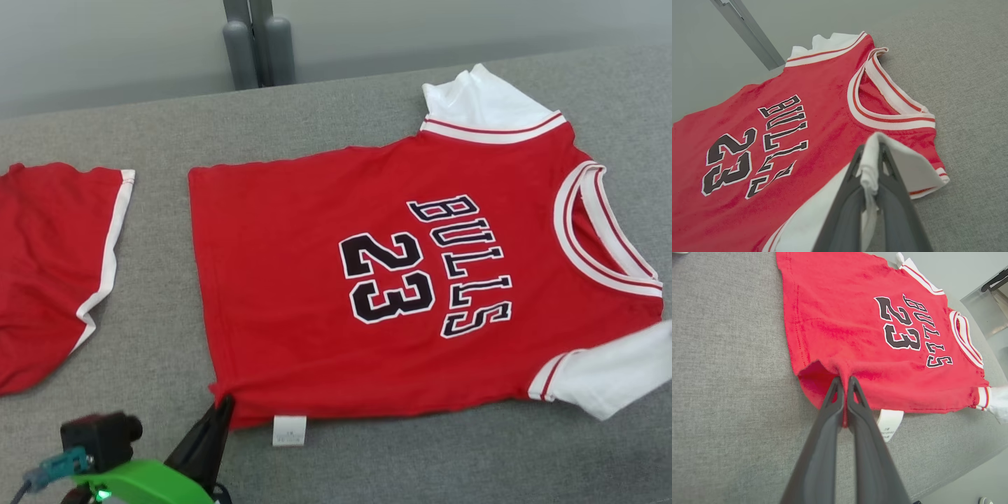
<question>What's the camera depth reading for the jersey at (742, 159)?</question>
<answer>0.285 metres</answer>
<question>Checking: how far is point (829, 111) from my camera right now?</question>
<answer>0.272 metres</answer>
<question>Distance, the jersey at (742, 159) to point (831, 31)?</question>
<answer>0.560 metres</answer>
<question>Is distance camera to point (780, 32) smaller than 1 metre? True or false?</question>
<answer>true</answer>
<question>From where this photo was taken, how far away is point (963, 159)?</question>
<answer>0.172 metres</answer>
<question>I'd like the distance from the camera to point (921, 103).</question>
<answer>0.226 metres</answer>
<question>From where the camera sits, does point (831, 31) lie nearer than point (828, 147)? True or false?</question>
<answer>false</answer>
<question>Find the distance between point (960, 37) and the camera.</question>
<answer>0.271 metres</answer>
